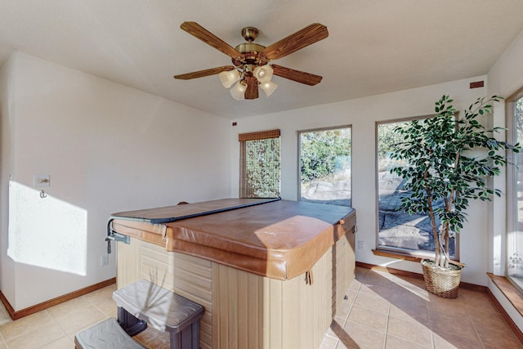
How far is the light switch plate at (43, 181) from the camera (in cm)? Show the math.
Edge pixels: (34, 181), (50, 181)
Real span ≈ 15.9 cm
Apparent span = 50 - 34 = 16 px
Focal length ≈ 230 px
Distance = focal length × real span / apparent span = 230 × 15.9 / 16 = 228.6 cm
